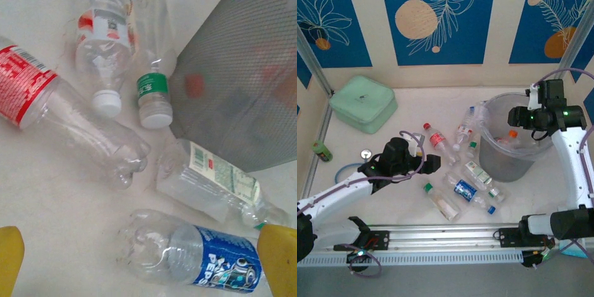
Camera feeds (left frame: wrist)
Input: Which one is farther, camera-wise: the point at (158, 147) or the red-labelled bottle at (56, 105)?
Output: The point at (158, 147)
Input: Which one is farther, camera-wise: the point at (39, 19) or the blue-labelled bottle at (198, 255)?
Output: The point at (39, 19)
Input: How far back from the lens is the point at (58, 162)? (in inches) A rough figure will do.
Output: 10 in
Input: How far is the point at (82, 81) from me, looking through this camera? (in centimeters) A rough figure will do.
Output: 30 cm
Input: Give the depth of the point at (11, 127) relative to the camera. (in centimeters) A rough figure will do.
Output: 23 cm
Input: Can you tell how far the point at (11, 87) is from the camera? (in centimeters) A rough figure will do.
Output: 19 cm
